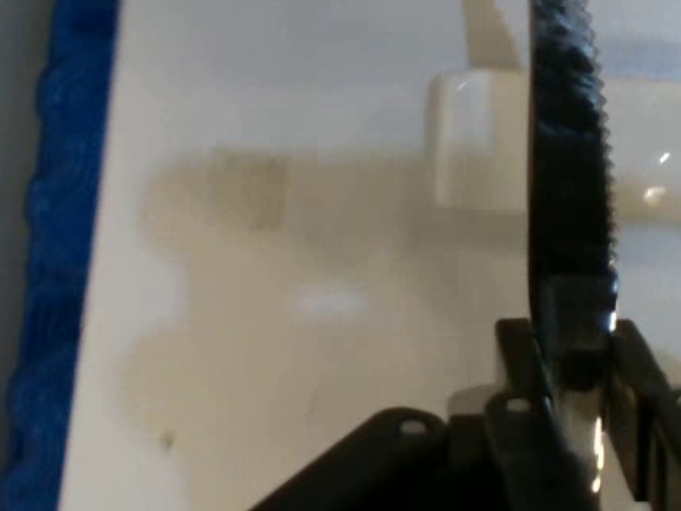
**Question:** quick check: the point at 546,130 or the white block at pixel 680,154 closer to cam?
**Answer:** The point at 546,130.

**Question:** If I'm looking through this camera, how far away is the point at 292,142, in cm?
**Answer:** 23.2 centimetres.

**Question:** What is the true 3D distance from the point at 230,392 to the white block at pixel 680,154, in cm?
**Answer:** 12.2 centimetres.

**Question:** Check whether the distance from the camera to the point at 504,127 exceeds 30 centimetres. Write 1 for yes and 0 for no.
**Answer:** 0

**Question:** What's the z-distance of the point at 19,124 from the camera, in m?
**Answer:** 0.580 metres.

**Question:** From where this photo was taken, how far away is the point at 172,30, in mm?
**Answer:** 234 millimetres.

